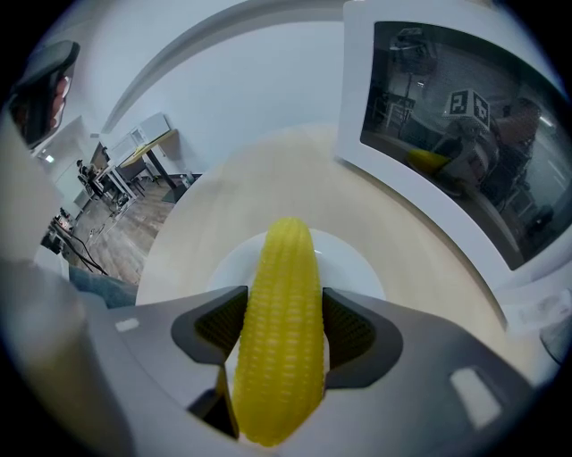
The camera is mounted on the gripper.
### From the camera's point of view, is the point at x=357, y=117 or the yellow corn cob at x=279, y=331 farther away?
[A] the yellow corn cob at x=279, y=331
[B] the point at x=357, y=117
B

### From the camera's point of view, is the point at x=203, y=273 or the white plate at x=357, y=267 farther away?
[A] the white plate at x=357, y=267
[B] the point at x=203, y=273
B

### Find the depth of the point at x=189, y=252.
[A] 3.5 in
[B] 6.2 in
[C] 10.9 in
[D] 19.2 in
B

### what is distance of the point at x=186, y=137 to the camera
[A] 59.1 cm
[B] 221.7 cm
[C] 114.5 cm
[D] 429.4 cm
C

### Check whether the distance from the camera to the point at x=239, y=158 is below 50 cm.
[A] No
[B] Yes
B

